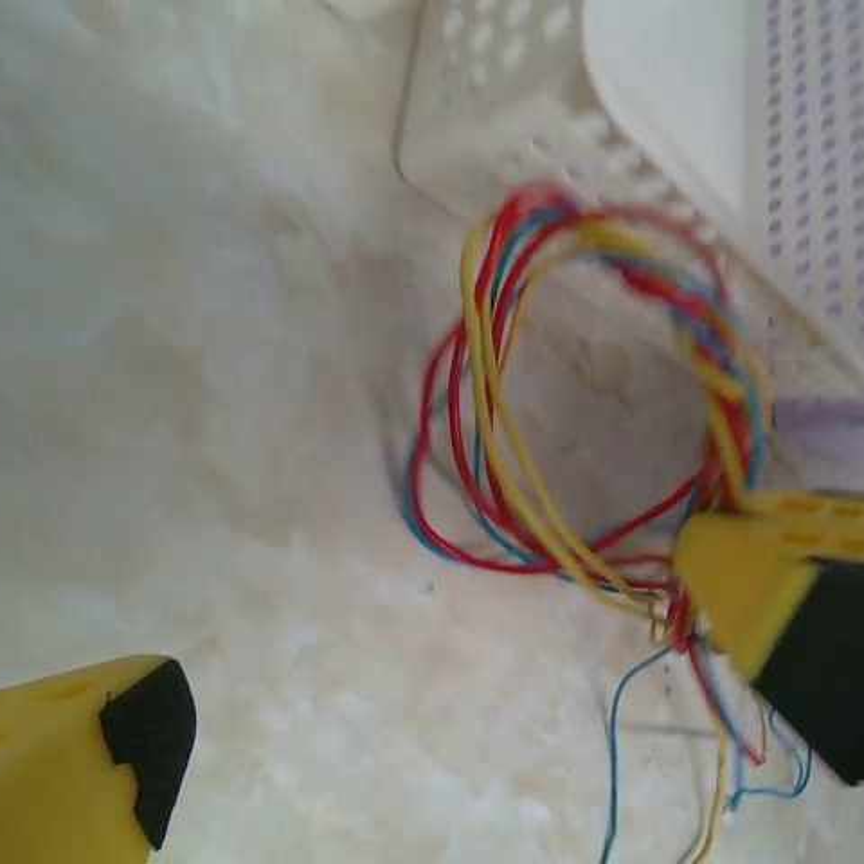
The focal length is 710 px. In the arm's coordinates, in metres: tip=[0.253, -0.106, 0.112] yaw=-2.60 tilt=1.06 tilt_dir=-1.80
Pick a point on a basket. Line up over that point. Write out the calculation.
Basket: pixel (737, 117)
Going straight down, the gripper lands at: (189, 654)
Offset right in the image ≈ 0.286 m
Offset up in the image ≈ 0.295 m
Image right, in the arm's axes = (cos(yaw), sin(yaw)) = (cos(-2.60), sin(-2.60)) = (-0.857, -0.516)
Image up, in the arm's axes = (-sin(yaw), cos(yaw)) = (0.516, -0.857)
Move = offset right * image right + offset up * image up = 0.286 * (-0.857, -0.516) + 0.295 * (0.516, -0.857) = (-0.093, -0.400) m
Target = tip + move = (0.253, -0.106) + (-0.093, -0.400) = (0.160, -0.506) m
Distance to move = sqrt((-0.093)^2 + (-0.400)^2) = 0.411 m
Lined up before moving (within 0.02 m)? 0.411 >= 0.02, so no
